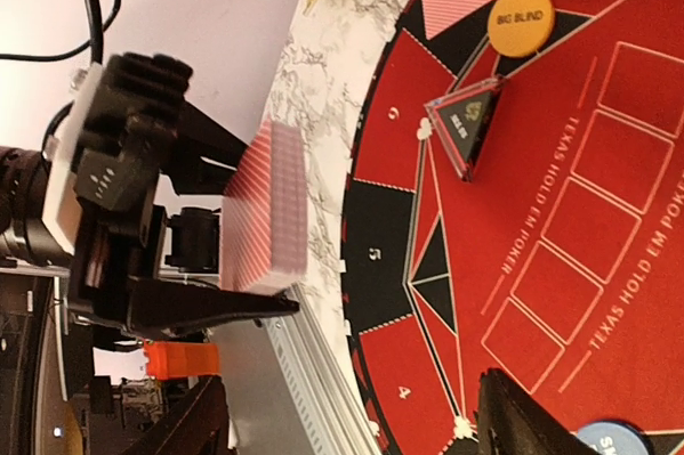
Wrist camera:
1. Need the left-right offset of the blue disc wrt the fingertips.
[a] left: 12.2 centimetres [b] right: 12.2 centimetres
[b]
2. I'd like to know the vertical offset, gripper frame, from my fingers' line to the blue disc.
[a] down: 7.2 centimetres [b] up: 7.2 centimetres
[a]
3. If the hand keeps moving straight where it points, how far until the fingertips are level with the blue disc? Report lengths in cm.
0.6 centimetres
